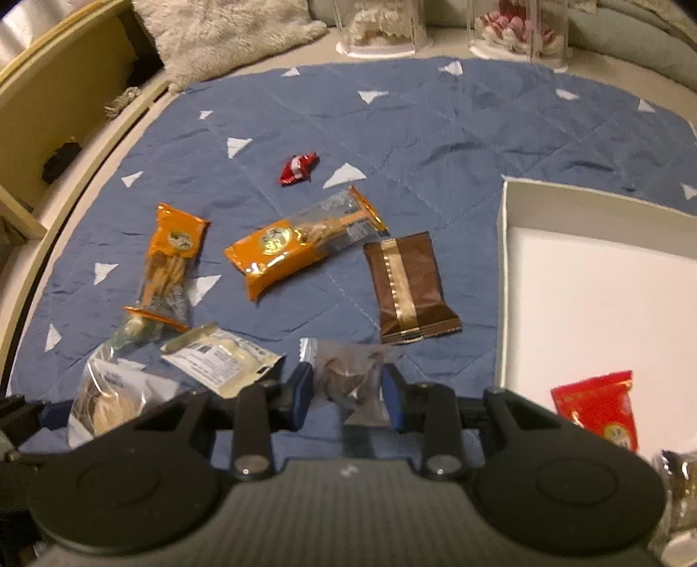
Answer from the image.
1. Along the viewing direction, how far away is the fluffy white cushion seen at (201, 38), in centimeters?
The range from the camera to the fluffy white cushion seen at (201, 38) is 43.2 cm.
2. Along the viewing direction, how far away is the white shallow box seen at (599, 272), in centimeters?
The range from the camera to the white shallow box seen at (599, 272) is 20.6 cm.
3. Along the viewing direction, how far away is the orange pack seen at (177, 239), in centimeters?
The range from the camera to the orange pack seen at (177, 239) is 27.6 cm.
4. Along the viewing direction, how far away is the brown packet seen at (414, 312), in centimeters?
The range from the camera to the brown packet seen at (414, 312) is 21.8 cm.
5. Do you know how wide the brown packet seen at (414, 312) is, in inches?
To fit around the brown packet seen at (414, 312), the fingers should spread 1.9 in.
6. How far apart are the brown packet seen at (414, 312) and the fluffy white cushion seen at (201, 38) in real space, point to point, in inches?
Taking depth into account, the brown packet seen at (414, 312) and the fluffy white cushion seen at (201, 38) are 25.5 in apart.
